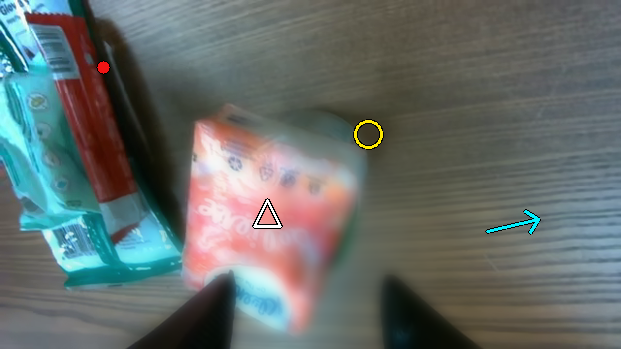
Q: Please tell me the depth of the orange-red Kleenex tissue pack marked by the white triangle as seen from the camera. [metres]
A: 0.100
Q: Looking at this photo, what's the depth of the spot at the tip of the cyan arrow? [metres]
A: 0.186
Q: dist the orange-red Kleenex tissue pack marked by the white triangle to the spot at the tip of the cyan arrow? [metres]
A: 0.174
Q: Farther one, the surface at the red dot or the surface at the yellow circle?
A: surface at the red dot
